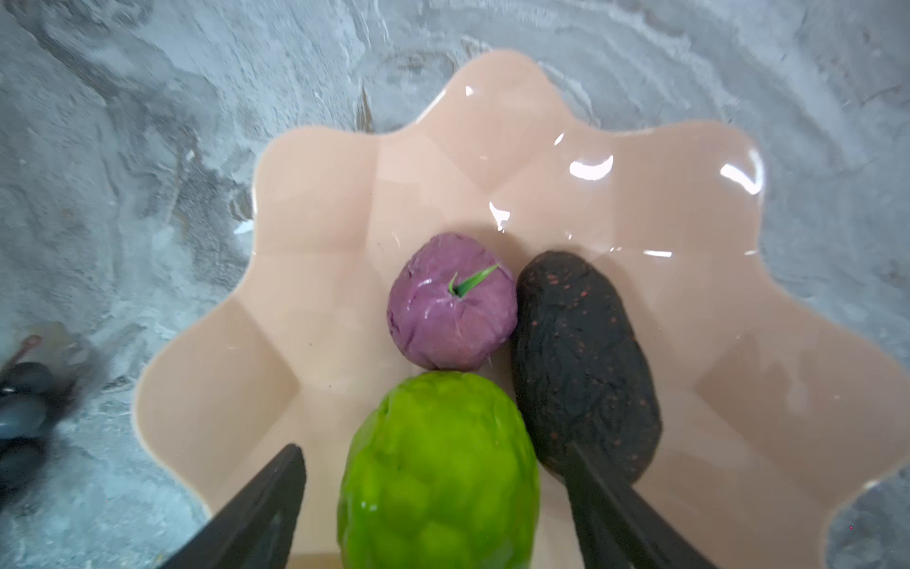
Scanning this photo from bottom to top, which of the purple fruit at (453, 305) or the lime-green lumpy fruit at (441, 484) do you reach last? The purple fruit
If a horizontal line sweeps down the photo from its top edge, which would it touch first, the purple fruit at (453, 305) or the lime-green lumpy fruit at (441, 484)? The purple fruit
